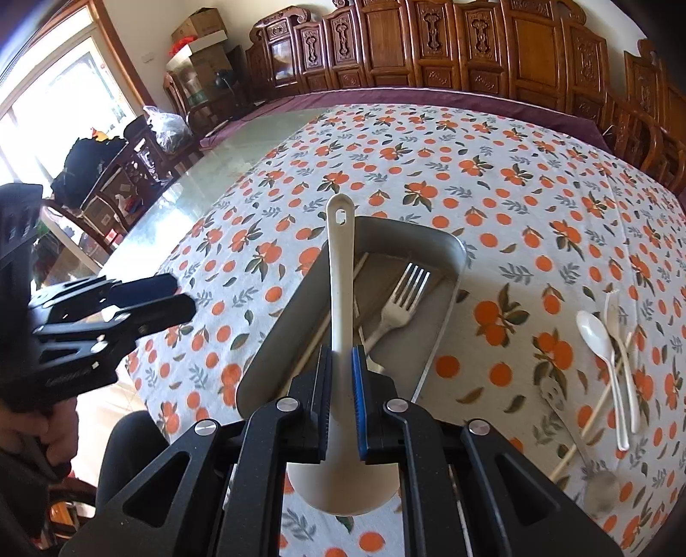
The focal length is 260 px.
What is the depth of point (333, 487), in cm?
9.0
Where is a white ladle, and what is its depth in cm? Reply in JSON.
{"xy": [341, 486], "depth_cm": 9.0}
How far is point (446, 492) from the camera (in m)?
0.043
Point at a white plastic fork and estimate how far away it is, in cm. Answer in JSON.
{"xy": [398, 310], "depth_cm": 22.7}
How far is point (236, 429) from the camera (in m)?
0.073
